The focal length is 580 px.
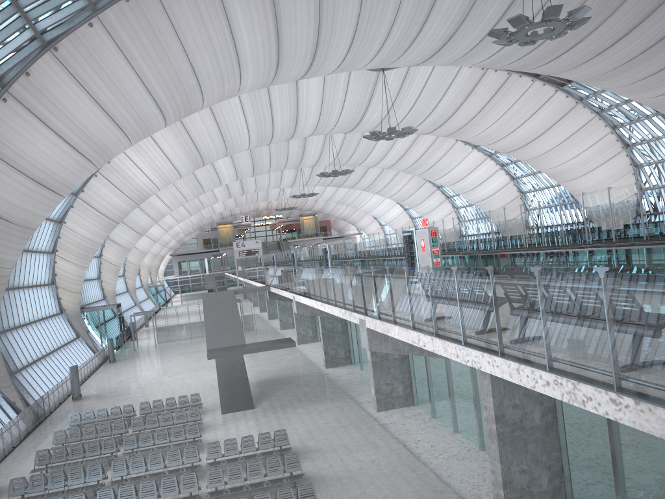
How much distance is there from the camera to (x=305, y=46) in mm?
27973

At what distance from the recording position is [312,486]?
1398 cm

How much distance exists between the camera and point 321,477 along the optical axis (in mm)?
16571

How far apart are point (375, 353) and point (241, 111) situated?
2544 cm

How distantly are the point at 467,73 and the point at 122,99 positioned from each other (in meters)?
28.1

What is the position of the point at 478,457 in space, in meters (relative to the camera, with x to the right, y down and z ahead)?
(4.33, 6.13, 17.01)

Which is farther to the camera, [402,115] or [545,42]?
[402,115]

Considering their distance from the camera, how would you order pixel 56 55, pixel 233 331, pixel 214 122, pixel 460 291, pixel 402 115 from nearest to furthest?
pixel 460 291 → pixel 56 55 → pixel 233 331 → pixel 214 122 → pixel 402 115

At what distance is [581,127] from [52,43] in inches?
1656

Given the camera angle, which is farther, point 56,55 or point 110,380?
point 110,380

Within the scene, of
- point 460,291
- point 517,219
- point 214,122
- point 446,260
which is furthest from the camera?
point 214,122

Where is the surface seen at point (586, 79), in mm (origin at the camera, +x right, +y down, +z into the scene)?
(16597, -11114, 37690)

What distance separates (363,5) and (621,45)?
623 inches

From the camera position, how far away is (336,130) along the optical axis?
50308 mm

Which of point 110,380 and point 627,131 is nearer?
point 110,380

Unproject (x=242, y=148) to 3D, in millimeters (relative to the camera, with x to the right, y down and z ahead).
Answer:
(-7517, -8439, 48129)

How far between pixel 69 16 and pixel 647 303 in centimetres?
2222

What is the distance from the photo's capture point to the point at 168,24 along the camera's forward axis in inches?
913

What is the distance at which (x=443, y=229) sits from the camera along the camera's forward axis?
23.0m

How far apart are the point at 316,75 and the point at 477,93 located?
1819 centimetres

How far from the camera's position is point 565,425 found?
517 inches

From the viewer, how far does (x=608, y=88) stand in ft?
127

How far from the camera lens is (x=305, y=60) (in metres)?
29.5
